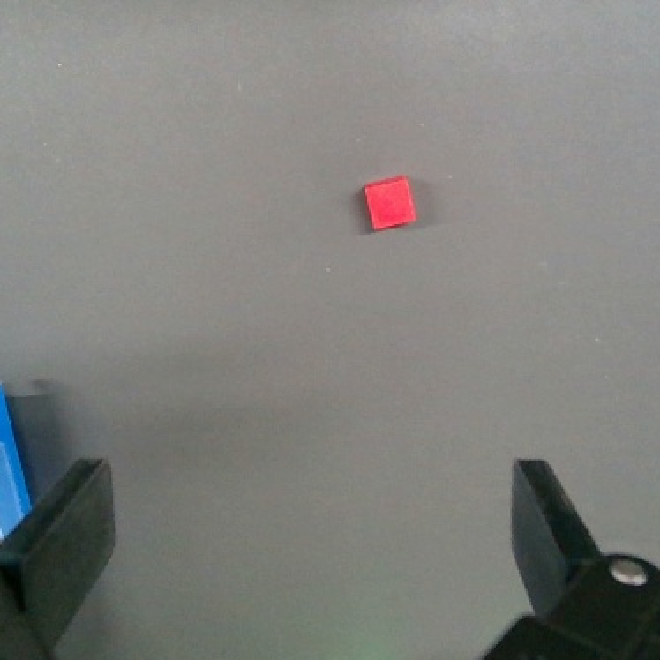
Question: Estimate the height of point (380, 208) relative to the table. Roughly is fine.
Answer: roughly 0.03 m

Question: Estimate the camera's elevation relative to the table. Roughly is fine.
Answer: roughly 0.60 m

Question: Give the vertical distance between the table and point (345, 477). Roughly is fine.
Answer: roughly 0.00 m

